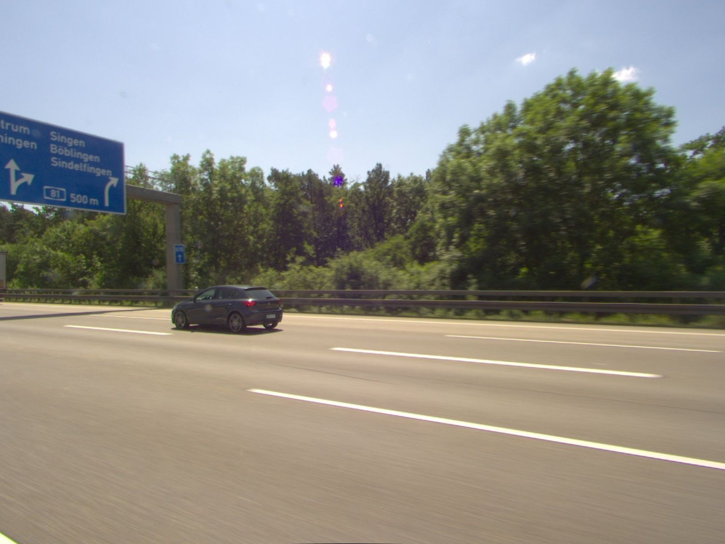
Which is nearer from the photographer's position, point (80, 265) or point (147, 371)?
point (147, 371)

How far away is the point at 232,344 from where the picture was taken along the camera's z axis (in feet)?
35.3

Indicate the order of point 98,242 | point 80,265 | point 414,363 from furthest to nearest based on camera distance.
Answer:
point 98,242, point 80,265, point 414,363

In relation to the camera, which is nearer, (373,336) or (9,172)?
(373,336)

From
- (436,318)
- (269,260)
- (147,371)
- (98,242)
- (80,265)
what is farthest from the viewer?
(98,242)

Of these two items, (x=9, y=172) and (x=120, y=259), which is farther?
(x=120, y=259)

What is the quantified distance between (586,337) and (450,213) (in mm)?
12718

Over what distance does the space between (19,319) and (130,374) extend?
14.6 meters

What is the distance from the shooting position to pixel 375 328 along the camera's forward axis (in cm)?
1454

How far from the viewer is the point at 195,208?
125 ft

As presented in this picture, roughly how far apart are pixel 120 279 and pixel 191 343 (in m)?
37.9

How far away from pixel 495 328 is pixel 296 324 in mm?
6494

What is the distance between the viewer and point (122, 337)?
1214cm

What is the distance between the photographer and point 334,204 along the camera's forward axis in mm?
57488

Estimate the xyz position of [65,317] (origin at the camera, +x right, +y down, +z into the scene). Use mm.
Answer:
(-13235, 1931, 19255)

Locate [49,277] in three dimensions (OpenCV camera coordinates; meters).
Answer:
(-31.83, 0.51, 44.01)

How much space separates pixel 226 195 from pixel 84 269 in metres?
18.9

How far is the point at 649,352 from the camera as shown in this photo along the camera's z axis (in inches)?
381

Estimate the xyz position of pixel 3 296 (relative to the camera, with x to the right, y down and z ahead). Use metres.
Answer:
(-27.88, 1.82, 33.48)

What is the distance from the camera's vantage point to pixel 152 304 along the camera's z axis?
96.0 feet

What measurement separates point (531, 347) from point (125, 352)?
9.15m

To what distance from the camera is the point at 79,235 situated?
153 feet

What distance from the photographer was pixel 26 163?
73.1 feet
